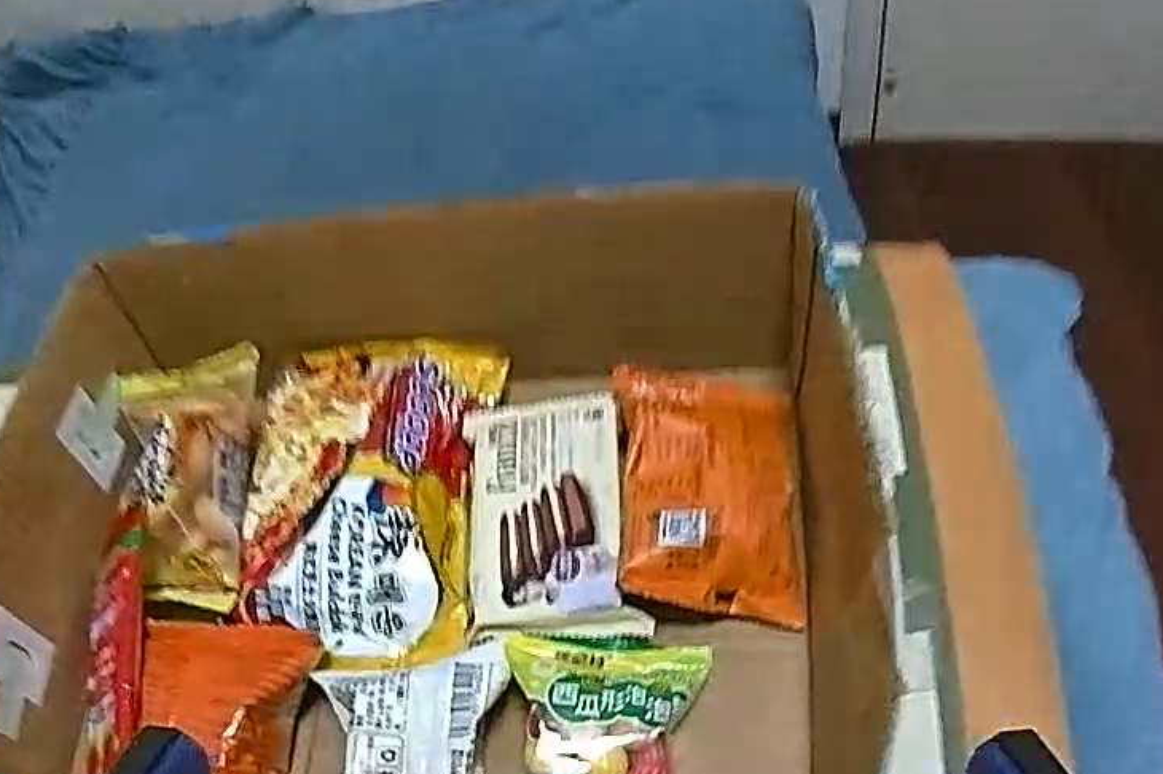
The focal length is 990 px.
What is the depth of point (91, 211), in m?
1.22
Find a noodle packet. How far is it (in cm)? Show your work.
Pixel: (711, 543)
Edges: (625, 501), (799, 495)
Span in the image = √((799 − 625)² + (501 − 495)²) = 174 px
True span ≈ 6.8 cm
Depth = focal length × true span / span in the image = 990 × 6.8 / 174 = 38.7 cm
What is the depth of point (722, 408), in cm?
40.9
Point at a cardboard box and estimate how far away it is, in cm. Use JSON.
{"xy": [674, 277], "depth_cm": 40.8}
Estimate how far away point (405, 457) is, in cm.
40.4
